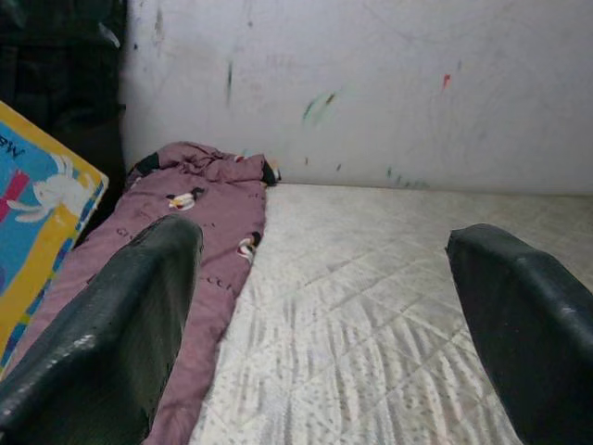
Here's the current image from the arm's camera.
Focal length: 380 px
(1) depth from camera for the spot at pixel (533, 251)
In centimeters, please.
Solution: About 7.7 cm from the camera.
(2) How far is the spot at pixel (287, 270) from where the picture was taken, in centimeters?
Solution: Approximately 84.8 cm.
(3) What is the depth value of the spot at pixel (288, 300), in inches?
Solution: 29.4 in.
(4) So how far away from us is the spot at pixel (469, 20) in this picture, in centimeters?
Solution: The depth is 117.5 cm.
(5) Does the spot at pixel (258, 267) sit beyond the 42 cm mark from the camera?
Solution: Yes
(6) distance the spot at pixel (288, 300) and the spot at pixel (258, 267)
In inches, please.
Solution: Just about 5.5 in.
